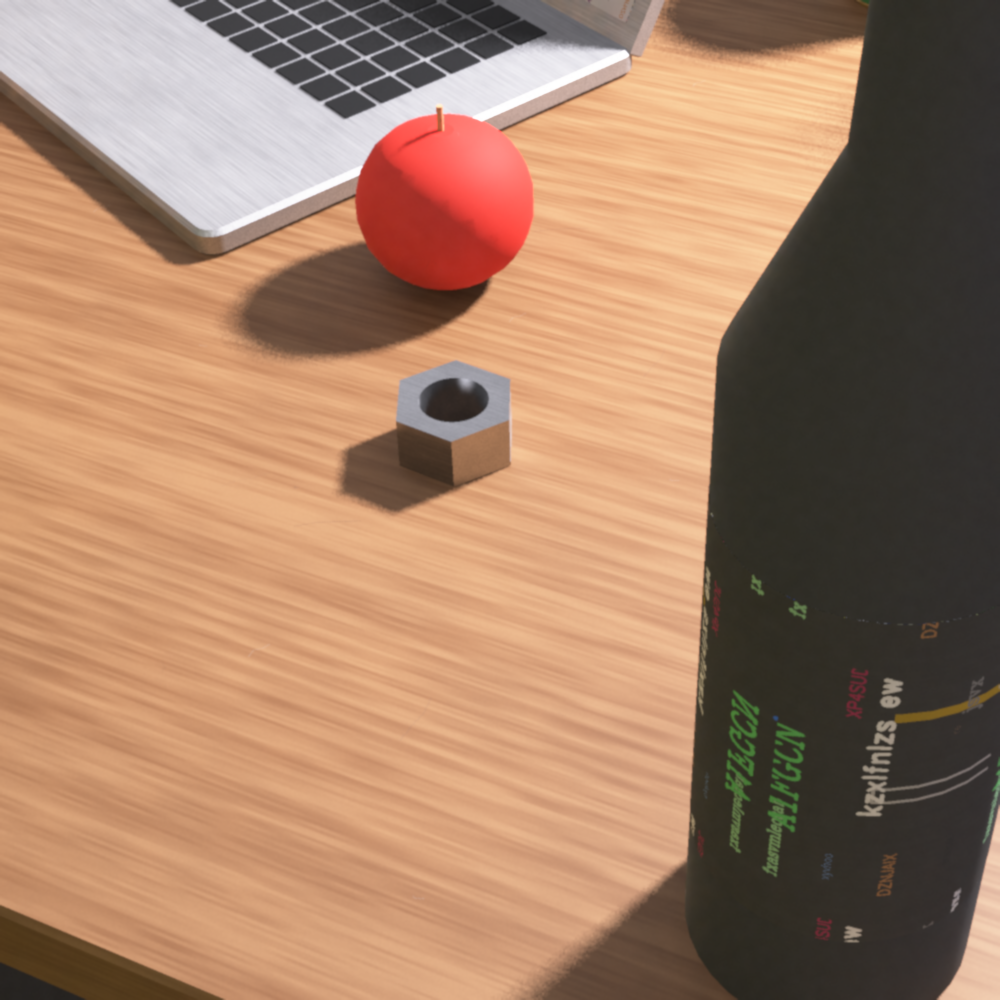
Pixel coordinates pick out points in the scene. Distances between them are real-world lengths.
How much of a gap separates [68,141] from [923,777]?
52.8 centimetres

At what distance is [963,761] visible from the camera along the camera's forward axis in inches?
16.62

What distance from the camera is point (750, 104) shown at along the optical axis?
83.0 centimetres

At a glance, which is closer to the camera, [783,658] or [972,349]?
[972,349]

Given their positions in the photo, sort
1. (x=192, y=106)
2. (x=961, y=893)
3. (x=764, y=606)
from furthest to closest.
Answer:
(x=192, y=106), (x=961, y=893), (x=764, y=606)

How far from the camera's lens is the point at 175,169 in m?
0.782

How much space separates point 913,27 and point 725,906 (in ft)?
0.779

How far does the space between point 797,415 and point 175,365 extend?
1.250 feet

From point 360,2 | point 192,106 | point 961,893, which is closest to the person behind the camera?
point 961,893

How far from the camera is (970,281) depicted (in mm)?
350

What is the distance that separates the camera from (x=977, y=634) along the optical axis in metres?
0.393

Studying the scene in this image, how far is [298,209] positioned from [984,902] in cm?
40.0

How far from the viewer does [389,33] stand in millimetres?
860

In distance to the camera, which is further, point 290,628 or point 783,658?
point 290,628

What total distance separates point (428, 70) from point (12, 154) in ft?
0.602

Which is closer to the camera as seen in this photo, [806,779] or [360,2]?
[806,779]

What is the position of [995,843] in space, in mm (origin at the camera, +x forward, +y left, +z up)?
(530, -138, -96)

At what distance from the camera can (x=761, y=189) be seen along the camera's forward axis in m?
0.780

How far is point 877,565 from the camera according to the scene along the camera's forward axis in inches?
14.85

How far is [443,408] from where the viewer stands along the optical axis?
0.668 meters

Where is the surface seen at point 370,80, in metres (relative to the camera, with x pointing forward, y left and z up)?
(0.831, 0.057, 0.183)

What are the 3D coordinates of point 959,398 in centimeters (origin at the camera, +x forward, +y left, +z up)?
(35.7, -8.6, 1.9)

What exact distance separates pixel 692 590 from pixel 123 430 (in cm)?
21.4
